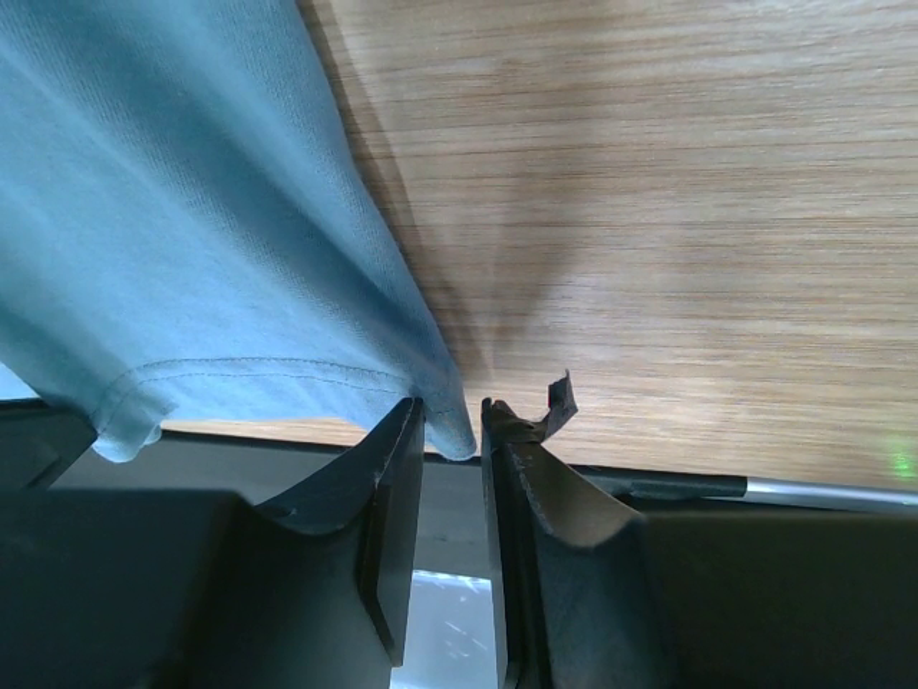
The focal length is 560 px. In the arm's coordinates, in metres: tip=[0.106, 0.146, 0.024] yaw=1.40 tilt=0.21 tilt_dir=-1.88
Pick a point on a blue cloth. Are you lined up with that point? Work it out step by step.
Blue cloth: at (202, 266)
Going straight down, the gripper lands at: (456, 389)
Gap right in the picture ≈ -0.066 m
Gap up in the picture ≈ 0.031 m
Picture right, in the arm's axes = (cos(yaw), sin(yaw)) = (cos(1.40), sin(1.40)) = (0.170, 0.985)
Picture up, in the arm's axes = (-sin(yaw), cos(yaw)) = (-0.985, 0.170)
Move = gap right · picture right + gap up · picture up = -0.066 · (0.170, 0.985) + 0.031 · (-0.985, 0.170) = (-0.042, -0.060) m
New position = tip + move = (0.106, 0.146) + (-0.042, -0.060) = (0.064, 0.086) m
Distance to move = √((-0.042)² + (-0.060)²) = 0.073 m
Lined up (within 0.02 m)? 0.073 ≥ 0.02, so no
